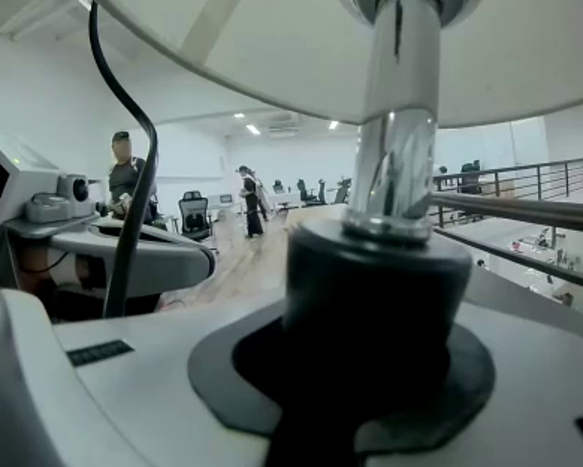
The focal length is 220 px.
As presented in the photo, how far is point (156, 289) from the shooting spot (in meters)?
0.14

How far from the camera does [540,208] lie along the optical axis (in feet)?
1.45

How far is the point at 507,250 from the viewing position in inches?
26.45

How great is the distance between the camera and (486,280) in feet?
2.02

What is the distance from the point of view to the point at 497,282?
58.5 centimetres

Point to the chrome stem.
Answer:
(392, 118)

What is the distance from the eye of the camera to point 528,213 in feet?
1.61

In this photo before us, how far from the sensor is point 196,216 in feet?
13.70

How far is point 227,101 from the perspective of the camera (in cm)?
272.9
